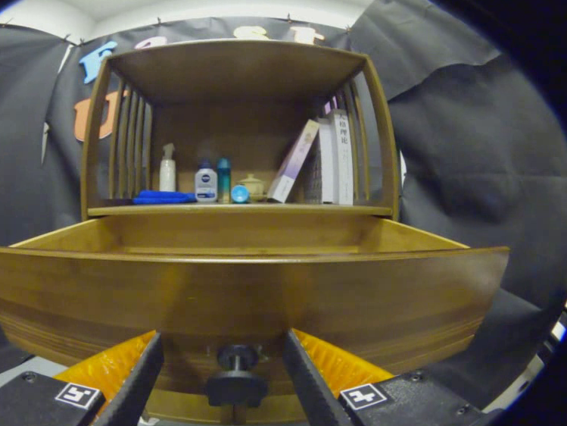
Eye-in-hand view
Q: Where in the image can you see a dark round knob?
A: <235, 379>
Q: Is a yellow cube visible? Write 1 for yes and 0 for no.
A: 0
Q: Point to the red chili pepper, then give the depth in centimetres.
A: Red chili pepper not visible
